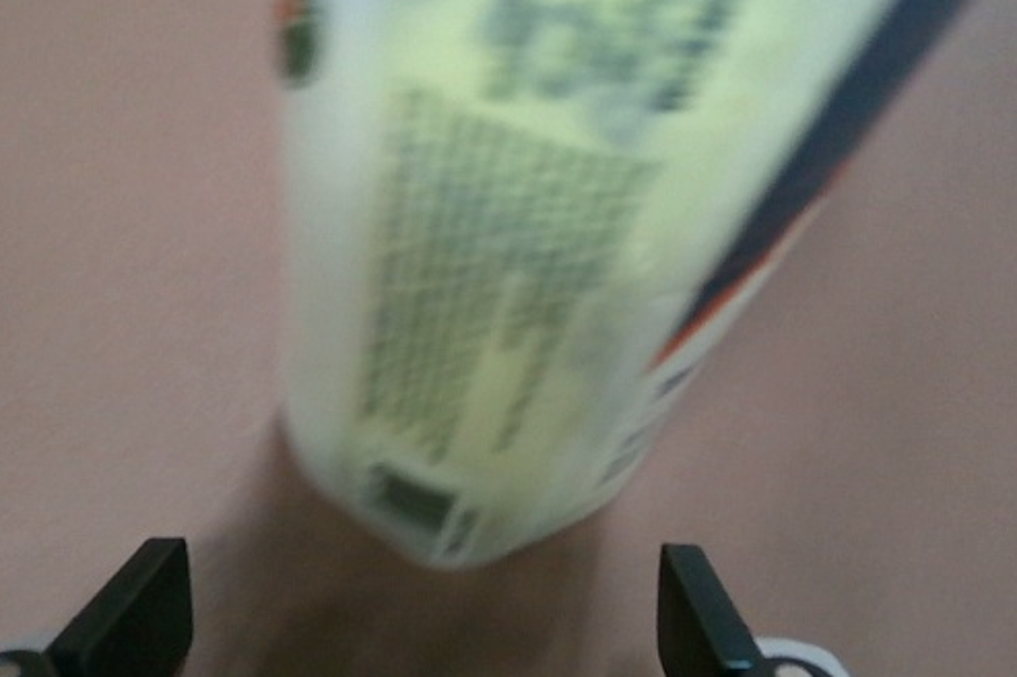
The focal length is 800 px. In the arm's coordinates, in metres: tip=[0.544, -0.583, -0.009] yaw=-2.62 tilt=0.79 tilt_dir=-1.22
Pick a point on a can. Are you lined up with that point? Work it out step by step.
Can: at (508, 240)
Where the gripper would land, going straight down: (422, 590)
Error right in the image ≈ -0.002 m
Error up in the image ≈ 0.005 m
Image right, in the arm's axes = (cos(yaw), sin(yaw)) = (cos(-2.62), sin(-2.62)) = (-0.867, -0.498)
Image up, in the arm's axes = (-sin(yaw), cos(yaw)) = (0.498, -0.867)
Move = error right · image right + error up · image up = -0.002 · (-0.867, -0.498) + 0.005 · (0.498, -0.867) = (0.004, -0.003) m
Goal = tip + move = (0.544, -0.583) + (0.004, -0.003) = (0.548, -0.586) m
Distance to move = √(0.004² + (-0.003)²) = 0.005 m
Lined up (within 0.02 m)? 0.005 < 0.02, so yes
